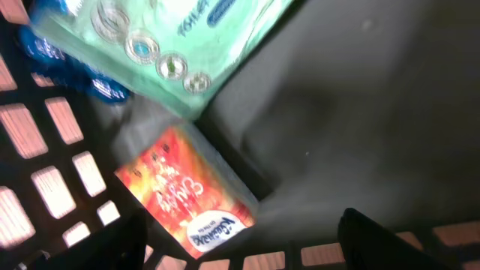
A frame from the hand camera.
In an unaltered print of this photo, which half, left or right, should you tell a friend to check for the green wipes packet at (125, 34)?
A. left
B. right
A
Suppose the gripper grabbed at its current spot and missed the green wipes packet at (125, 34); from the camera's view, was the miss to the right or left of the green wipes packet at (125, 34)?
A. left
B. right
B
